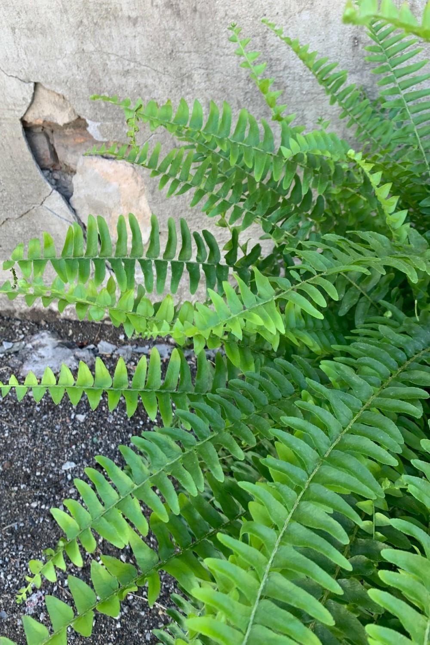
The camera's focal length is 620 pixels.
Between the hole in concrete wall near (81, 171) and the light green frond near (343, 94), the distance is 0.437 m.
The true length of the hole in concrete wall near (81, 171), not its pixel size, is 0.271 m.
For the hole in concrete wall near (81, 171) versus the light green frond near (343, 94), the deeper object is the hole in concrete wall.
